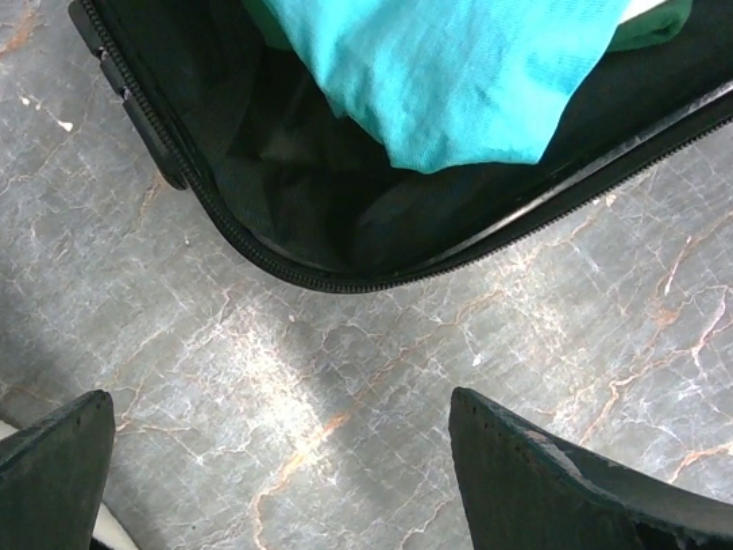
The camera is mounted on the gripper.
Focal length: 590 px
What about the teal cloth at [454, 73], within 30 centimeters of the jaw tips?
Yep.
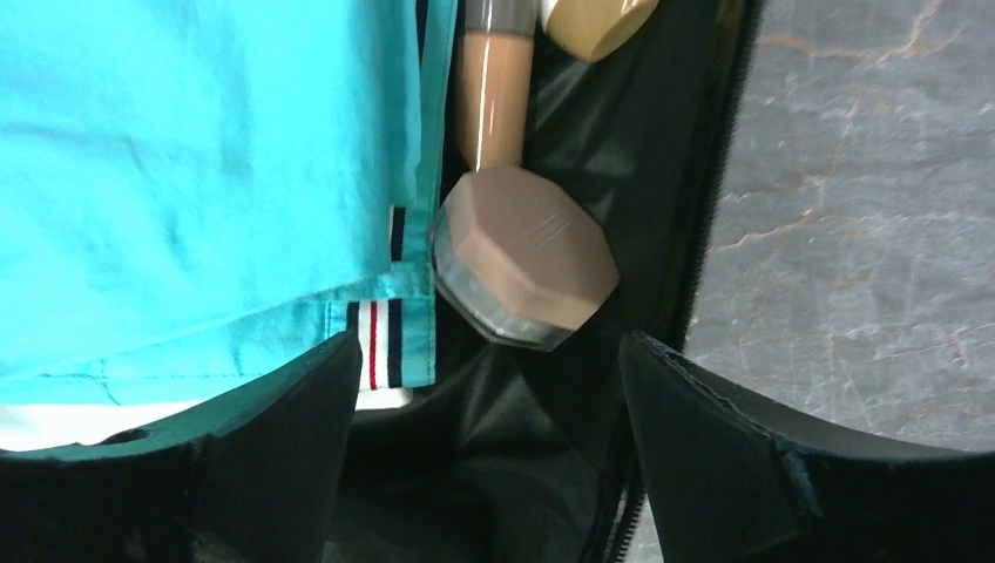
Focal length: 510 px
What about the teal cloth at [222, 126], within 20 centimeters of the jaw tips?
Yep.
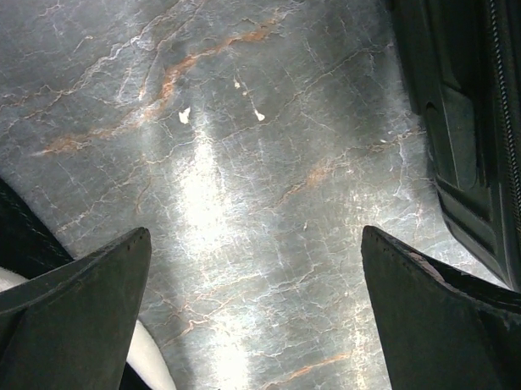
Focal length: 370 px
What about the luggage at [506, 43], within 20 centimeters of the jaw tips?
Yep.
